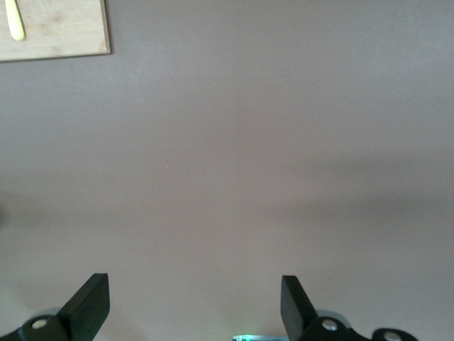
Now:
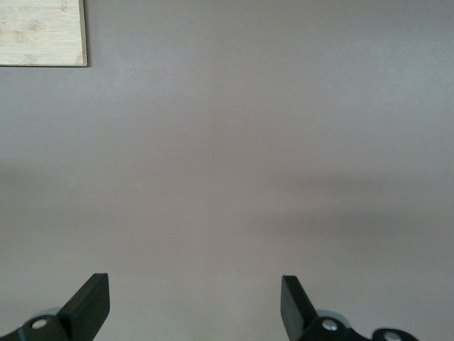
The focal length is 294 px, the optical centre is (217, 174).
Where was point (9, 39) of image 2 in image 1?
[35, 33]
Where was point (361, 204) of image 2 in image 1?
[392, 174]
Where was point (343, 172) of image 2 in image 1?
[373, 143]
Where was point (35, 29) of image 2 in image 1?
[58, 21]
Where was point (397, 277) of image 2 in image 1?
[433, 247]
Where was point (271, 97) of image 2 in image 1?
[295, 70]
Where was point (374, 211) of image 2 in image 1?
[407, 180]
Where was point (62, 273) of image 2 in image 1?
[99, 257]
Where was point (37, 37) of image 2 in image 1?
[61, 28]
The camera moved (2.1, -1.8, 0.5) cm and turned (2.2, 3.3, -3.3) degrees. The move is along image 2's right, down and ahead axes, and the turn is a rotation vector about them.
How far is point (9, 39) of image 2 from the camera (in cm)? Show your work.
Match in image 1: (35, 33)
Lens distortion: small
Corrected for the turn = (35, 33) rotated by (-2.2, -3.3, 3.3) degrees = (23, 31)
Disparity in x = 23 - 9 = 14 px
Pixels from centre = 23 - 217 = -194 px
Depth = (focal length * move right - pixels from centre * move ahead) / disparity = (294 * 2.1 - (-194) * 0.5) / 14 = (617.4 - (-97)) / 14 = 714.4 / 14 = 51.0 cm
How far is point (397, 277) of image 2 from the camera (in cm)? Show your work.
Match in image 1: (433, 247)
Lens distortion: small
Corrected for the turn = (433, 247) rotated by (-2.2, -3.3, 3.3) degrees = (405, 268)
Disparity in y = 268 - 277 = -9 px, too small to triangulate
Depth by eye ≈ 60.9 cm
